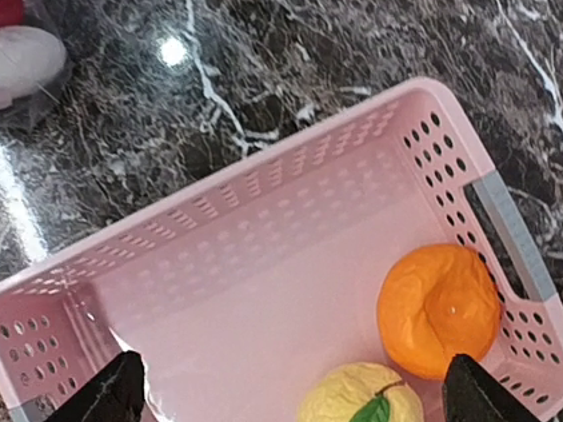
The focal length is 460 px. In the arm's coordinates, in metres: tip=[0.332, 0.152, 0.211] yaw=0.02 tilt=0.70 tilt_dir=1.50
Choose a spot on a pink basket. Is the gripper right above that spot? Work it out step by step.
Pink basket: pixel (242, 285)
Going straight down, the gripper lands at: (274, 305)
Gap right in the image ~ -0.022 m
Gap up in the image ~ 0.012 m
Image right, in the arm's axes = (cos(yaw), sin(yaw)) = (cos(0.02), sin(0.02)) = (1.000, 0.020)
Image up, in the arm's axes = (-sin(yaw), cos(yaw)) = (-0.020, 1.000)
Move = gap right * image right + gap up * image up = -0.022 * (1.000, 0.020) + 0.012 * (-0.020, 1.000) = (-0.022, 0.012) m
Target = tip + move = (0.332, 0.152) + (-0.022, 0.012) = (0.310, 0.164) m
Distance to move = sqrt((-0.022)**2 + 0.012**2) = 0.025 m
Lined up (within 0.02 m)? 0.025 >= 0.02, so no
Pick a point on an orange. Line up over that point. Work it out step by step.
Orange: pixel (436, 305)
Going straight down, the gripper lands at: (274, 305)
Gap right in the image ~ 0.091 m
Gap up in the image ~ 0.000 m
Image right, in the arm's axes = (cos(yaw), sin(yaw)) = (cos(0.02), sin(0.02)) = (1.000, 0.020)
Image up, in the arm's axes = (-sin(yaw), cos(yaw)) = (-0.020, 1.000)
Move = gap right * image right + gap up * image up = 0.091 * (1.000, 0.020) + 0.000 * (-0.020, 1.000) = (0.091, 0.002) m
Target = tip + move = (0.332, 0.152) + (0.091, 0.002) = (0.423, 0.154) m
Distance to move = sqrt(0.091**2 + 0.002**2) = 0.091 m
Lined up before the move (within 0.02 m)? 0.091 >= 0.02, so no
